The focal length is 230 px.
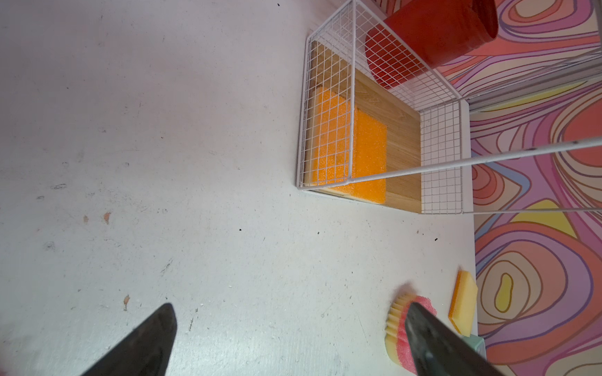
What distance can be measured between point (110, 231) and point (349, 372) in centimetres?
33.2

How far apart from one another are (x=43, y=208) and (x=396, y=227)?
1.454 ft

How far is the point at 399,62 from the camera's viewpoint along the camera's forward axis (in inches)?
15.18

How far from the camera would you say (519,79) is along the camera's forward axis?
663mm

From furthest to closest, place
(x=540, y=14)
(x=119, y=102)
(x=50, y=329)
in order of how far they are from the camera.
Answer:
(x=540, y=14)
(x=119, y=102)
(x=50, y=329)

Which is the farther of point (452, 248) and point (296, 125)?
point (452, 248)

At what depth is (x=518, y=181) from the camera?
66.3 cm

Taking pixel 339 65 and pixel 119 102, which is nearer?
pixel 119 102

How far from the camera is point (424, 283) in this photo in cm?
47.2

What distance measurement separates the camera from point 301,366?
27.6cm

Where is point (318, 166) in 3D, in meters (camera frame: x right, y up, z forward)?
(0.020, 0.024, 0.272)

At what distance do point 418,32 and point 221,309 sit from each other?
16.59 inches

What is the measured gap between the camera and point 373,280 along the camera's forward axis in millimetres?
373

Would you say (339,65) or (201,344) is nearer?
(201,344)

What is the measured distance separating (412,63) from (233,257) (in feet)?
1.25

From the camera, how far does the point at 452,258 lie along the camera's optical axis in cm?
56.1

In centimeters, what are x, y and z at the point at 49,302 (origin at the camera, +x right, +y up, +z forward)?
(-17.1, -7.3, 15.1)

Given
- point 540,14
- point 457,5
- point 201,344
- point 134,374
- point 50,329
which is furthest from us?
point 540,14

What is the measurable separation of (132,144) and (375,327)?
0.39 meters

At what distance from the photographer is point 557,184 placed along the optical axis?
60.5 centimetres

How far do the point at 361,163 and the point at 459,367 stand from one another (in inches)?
10.51

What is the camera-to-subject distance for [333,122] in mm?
291

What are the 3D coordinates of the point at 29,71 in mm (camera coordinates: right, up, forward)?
(-188, 76, 152)
